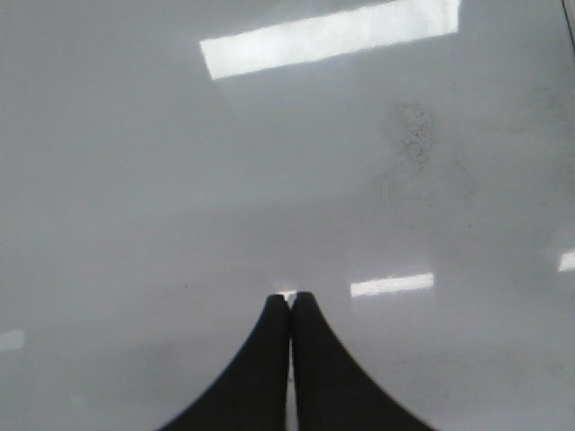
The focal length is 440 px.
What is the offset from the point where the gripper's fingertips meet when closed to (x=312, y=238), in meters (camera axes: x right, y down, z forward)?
(0.009, -0.017, 0.090)

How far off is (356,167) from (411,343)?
8.4cm

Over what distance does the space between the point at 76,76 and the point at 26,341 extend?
0.132 metres

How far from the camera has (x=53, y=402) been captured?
208 mm

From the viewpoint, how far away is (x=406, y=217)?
0.670ft

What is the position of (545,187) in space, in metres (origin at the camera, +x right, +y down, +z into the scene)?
(0.115, -0.009, 0.200)

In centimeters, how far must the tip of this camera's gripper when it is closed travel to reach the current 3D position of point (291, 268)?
8.9

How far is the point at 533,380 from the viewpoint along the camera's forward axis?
192 mm

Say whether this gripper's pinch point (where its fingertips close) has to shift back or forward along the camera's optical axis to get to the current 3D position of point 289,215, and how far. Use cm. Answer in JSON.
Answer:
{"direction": "forward", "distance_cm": 9.2}

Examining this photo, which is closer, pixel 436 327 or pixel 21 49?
pixel 436 327

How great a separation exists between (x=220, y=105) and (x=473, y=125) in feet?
0.397

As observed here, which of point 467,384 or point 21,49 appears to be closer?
point 467,384

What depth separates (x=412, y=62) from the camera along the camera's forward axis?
8.32 inches

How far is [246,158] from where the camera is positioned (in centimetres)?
21.3

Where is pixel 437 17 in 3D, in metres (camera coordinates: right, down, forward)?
(0.070, -0.090, 0.212)

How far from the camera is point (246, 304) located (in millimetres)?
206

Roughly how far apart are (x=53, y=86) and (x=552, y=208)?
247 millimetres

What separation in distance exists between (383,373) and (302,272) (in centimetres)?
5.7

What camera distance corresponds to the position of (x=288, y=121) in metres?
0.214

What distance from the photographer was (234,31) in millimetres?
220

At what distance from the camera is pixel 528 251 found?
0.198 m

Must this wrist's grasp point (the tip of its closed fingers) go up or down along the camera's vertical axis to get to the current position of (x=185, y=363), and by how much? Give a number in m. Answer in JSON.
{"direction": "down", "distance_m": 0.041}

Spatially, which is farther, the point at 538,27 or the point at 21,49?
the point at 21,49

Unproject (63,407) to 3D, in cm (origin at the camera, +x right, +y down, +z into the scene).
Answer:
(-10.7, 9.4, 20.8)

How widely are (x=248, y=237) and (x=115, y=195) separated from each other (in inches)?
2.73
